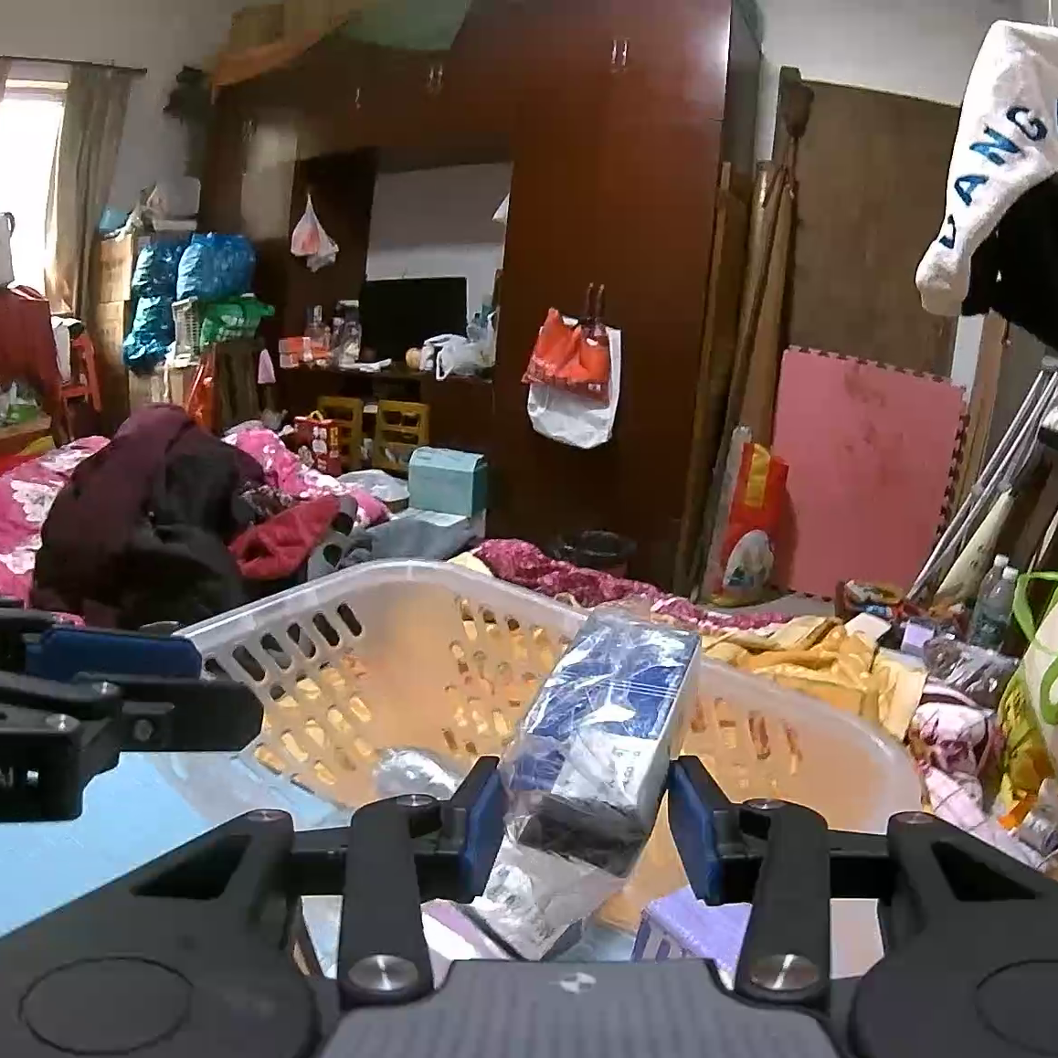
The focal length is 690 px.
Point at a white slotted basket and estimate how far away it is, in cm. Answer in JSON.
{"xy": [360, 661], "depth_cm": 34.5}
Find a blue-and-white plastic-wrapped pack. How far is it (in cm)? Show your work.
Position in the image: (584, 768)
Endpoints: (501, 763), (657, 810)
Span in the image = sqrt((657 - 501)^2 + (810 - 763)^2) = 163 px
True span ≈ 3.1 cm
Distance from the camera = focal length * true span / span in the image = 690 * 3.1 / 163 = 13.1 cm
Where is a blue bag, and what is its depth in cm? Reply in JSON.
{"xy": [218, 266], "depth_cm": 244.7}
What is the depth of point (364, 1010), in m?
0.051
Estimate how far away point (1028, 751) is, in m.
0.829
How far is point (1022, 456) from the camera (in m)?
1.364
